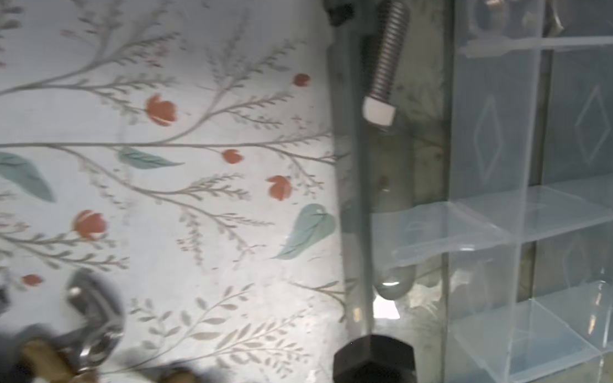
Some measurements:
1. Tell which is farther away: the black hex bolt seen at (373, 365) or point (493, 121).
Point (493, 121)
2. Could you check which is nearer to the camera, point (241, 346) or point (119, 42)?
Point (119, 42)
3. Which sits further from the lens, the silver bolt seen at (384, 62) or point (268, 360)?
Point (268, 360)
4. Camera-to-point (409, 12) range?
16.2 centimetres
